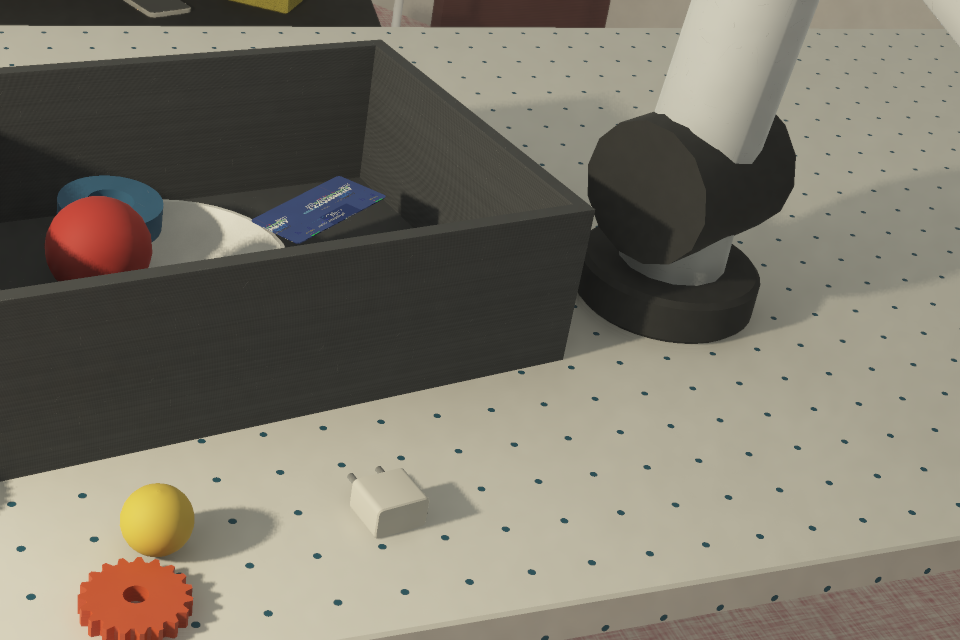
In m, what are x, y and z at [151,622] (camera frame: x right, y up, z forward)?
(-0.167, -0.153, 0.752)

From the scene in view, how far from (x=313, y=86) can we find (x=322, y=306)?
320mm

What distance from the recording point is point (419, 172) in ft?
3.784

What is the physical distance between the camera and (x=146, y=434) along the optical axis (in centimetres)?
88.2

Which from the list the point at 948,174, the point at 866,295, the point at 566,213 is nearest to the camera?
the point at 566,213

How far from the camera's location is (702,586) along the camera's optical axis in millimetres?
865

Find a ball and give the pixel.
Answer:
(157, 520)

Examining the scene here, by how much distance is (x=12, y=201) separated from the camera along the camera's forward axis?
1081 mm

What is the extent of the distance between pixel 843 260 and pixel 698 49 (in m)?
0.319

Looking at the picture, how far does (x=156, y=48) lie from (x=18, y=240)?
0.403 m

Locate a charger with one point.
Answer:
[388, 502]

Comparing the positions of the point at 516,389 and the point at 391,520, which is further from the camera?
the point at 516,389

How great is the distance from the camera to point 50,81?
1048 mm

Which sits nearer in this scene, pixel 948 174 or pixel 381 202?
pixel 381 202

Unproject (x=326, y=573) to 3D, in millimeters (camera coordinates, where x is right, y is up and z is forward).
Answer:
(-85, -140, 819)

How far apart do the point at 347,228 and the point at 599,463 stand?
32.2 cm

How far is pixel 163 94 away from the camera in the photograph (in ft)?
3.613

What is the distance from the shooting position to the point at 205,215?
42.50 inches

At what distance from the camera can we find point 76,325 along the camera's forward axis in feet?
2.677
